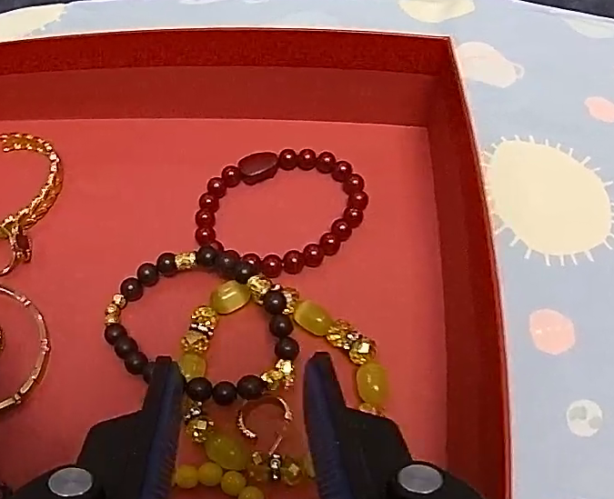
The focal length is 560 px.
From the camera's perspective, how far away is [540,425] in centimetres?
17.2

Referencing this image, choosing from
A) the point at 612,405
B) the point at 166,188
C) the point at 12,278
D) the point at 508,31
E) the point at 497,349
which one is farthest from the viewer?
the point at 508,31

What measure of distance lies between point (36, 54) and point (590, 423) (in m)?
0.263

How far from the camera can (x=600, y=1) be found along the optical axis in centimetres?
66.4

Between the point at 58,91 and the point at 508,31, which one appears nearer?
the point at 58,91

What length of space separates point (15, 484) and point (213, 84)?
0.573 ft

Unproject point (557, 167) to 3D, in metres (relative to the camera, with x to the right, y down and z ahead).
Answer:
(0.113, -0.035, 0.233)

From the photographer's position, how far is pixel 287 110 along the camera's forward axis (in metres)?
0.238

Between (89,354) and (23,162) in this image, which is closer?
(89,354)

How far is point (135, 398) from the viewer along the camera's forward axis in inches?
6.95

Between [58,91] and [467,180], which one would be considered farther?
[58,91]

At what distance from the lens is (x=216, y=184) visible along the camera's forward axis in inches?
8.59

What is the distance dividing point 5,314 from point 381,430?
16.0cm

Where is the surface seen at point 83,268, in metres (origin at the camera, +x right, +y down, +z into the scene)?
(-0.085, 0.008, 0.204)

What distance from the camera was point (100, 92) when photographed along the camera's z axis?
233mm

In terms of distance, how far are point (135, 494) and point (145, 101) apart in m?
0.196

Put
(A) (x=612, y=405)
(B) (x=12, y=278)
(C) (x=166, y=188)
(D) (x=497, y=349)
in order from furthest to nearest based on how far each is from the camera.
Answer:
(C) (x=166, y=188) → (B) (x=12, y=278) → (A) (x=612, y=405) → (D) (x=497, y=349)

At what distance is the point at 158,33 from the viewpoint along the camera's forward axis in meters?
0.208

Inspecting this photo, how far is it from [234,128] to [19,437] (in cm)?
15.4

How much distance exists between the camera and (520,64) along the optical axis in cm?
27.2

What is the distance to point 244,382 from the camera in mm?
169

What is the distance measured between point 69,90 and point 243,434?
16.9cm

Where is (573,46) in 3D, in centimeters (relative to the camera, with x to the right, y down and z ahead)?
(15.6, -11.4, 28.4)
